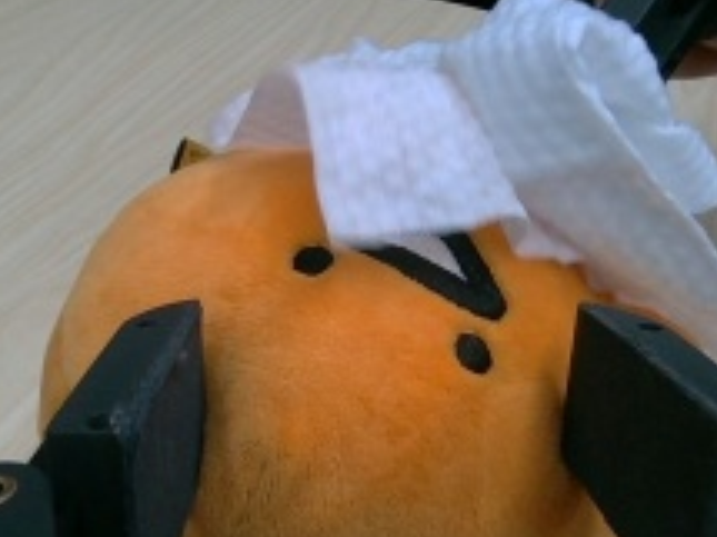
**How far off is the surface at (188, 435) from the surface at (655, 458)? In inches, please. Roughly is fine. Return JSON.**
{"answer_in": 2}

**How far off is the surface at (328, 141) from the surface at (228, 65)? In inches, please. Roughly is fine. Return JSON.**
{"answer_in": 11}

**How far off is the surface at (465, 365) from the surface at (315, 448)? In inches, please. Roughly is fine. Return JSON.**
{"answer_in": 1}

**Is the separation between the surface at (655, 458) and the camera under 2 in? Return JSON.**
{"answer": false}

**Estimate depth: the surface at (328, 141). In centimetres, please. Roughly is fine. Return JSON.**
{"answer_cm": 11}

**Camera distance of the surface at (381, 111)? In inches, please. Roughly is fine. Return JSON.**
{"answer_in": 5}

